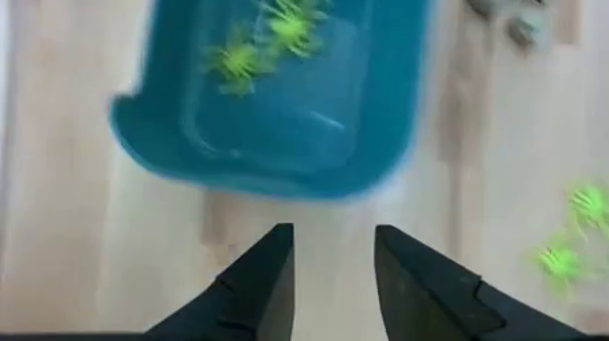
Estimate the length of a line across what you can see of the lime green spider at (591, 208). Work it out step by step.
True size ≈ 2.4 cm
Endpoints: (581, 185), (602, 231)
Size in the image = √((602 - 581)² + (231 - 185)²) = 51 px
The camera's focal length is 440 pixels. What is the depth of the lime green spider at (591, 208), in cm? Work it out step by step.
Depth = focal length · true size / size in the image = 440 · 2.4 / 51 = 20.7 cm
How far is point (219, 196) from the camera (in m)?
0.201
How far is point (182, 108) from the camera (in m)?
0.195
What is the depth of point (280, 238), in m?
0.095
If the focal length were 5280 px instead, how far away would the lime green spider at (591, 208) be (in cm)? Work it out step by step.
Depth = focal length · true size / size in the image = 5280 · 2.4 / 51 = 248.5 cm
